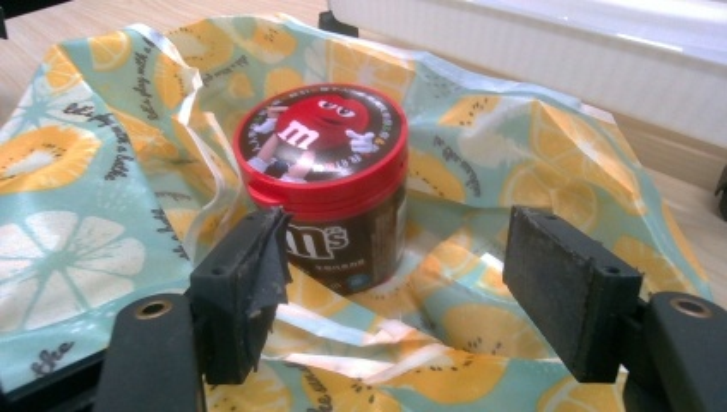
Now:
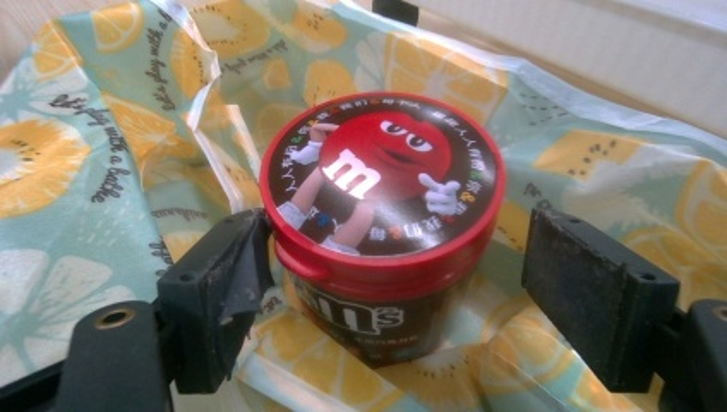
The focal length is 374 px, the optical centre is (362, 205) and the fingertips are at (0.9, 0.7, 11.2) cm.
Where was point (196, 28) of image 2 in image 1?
[177, 52]
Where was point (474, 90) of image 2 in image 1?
[392, 75]
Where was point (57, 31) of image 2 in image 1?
[62, 54]
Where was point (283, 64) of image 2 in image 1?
[245, 77]
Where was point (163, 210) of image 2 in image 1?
[157, 192]
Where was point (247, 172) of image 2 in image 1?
[226, 162]
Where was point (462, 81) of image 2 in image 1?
[383, 70]
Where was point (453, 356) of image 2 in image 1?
[397, 282]
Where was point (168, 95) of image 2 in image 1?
[153, 107]
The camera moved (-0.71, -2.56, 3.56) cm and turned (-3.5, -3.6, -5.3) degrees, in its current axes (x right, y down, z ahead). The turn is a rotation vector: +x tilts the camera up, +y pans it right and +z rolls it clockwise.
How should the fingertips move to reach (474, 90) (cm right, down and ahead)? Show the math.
In image 1: (392, 75)
Lens distortion: small
Corrected for the turn = (392, 75) rotated by (3.5, 3.6, 5.3) degrees = (430, 52)
Parallax in x = 430 − 474 = -44 px
Pixels from centre = 430 − 362 = 68 px
Depth = (focal length × move right − pixels from centre × move ahead) ÷ parallax = (374 × (-0.71) − 68 × 3.56) ÷ (-44) = (-265.54 − 242.08) ÷ (-44) = -507.62 ÷ (-44) = 11.5 cm
Right of the camera = (x − centre x) × depth ÷ focal length = (474 − 362) × 11.5 ÷ 374 = 3.4 cm
Down from the camera = (y − centre y) × depth ÷ focal length = (90 − 205) × 11.5 ÷ 374 = -3.5 cm
From the fingertips = (right, down, depth) − fingertips = (3.4, -3.5, 11.5) − (0.9, 0.7, 11.2) = (2.5, -4.2, 0.3) cm
Is that point where the fingertips would close? no
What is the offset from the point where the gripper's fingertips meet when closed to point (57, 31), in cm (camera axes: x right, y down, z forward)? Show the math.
In image 1: (62, 54)
Lens distortion: small
Corrected for the turn = (62, 54) rotated by (3.5, 3.6, 5.3) degrees = (107, 9)
Parallax in x = 107 − 57 = 50 px
Pixels from centre = 107 − 362 = -255 px
Depth = (focal length × move right − pixels from centre × move ahead) ÷ parallax = (374 × (-0.71) − (-255) × 3.56) ÷ 50 = (-265.54 − (-907.8)) ÷ 50 = 642.26 ÷ 50 = 12.8 cm
Right of the camera = (x − centre x) × depth ÷ focal length = (57 − 362) × 12.8 ÷ 374 = -10.4 cm
Down from the camera = (y − centre y) × depth ÷ focal length = (31 − 205) × 12.8 ÷ 374 = -6.0 cm
From the fingertips = (right, down, depth) − fingertips = (-10.4, -6.0, 12.8) − (0.9, 0.7, 11.2) = (-11.3, -6.7, 1.6) cm
Is that point where the fingertips would close? no
